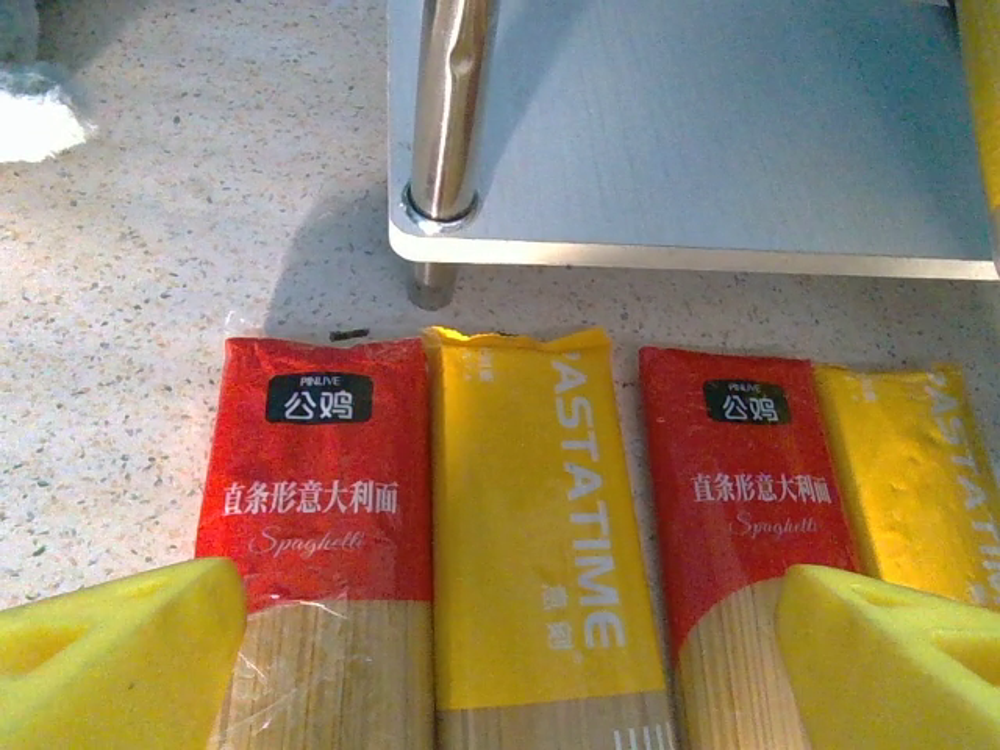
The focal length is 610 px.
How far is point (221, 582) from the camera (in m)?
0.088
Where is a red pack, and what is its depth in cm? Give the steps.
Location: (317, 488)
Edges: (313, 347), (313, 600)
Size in the image = 600 − 347 = 253 px
Actual size ≈ 9.7 cm
Distance = focal length × actual size ÷ size in the image = 610 × 9.7 ÷ 253 = 23.4 cm
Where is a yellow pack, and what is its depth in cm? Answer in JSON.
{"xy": [917, 488], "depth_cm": 26.6}
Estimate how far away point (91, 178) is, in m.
0.293
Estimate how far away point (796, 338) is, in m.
0.325
